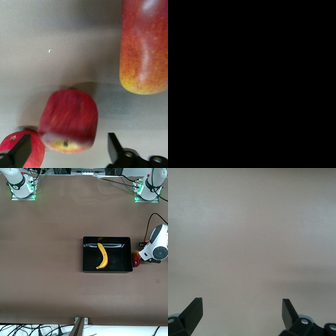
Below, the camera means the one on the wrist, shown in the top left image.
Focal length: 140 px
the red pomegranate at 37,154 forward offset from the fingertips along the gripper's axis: 5.4cm
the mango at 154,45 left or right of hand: Right
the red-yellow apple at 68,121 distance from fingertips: 5.0cm
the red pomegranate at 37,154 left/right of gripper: Left
